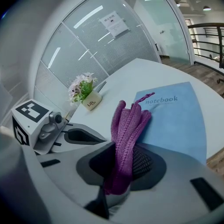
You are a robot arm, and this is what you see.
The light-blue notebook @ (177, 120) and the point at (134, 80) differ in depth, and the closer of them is the light-blue notebook @ (177, 120).
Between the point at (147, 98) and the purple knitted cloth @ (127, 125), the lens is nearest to the purple knitted cloth @ (127, 125).
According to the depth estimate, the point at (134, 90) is 23 cm from the camera.
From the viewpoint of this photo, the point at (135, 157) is 7 cm away.
